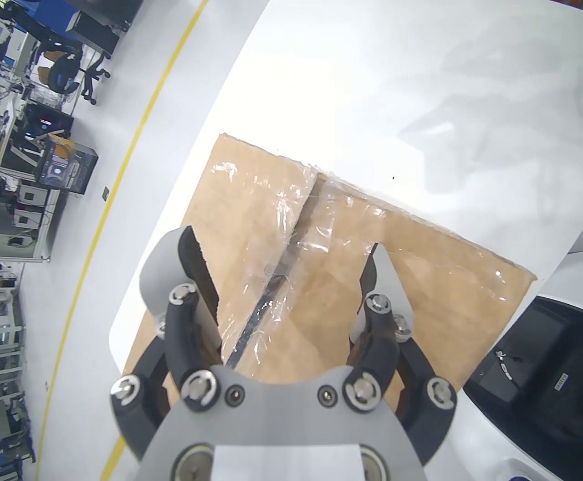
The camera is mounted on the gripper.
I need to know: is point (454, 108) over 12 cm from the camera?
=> yes
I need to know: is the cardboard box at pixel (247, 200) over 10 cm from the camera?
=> yes
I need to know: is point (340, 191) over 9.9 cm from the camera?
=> yes
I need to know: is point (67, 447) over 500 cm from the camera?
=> no
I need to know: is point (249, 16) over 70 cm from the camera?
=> yes
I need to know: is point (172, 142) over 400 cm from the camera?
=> no
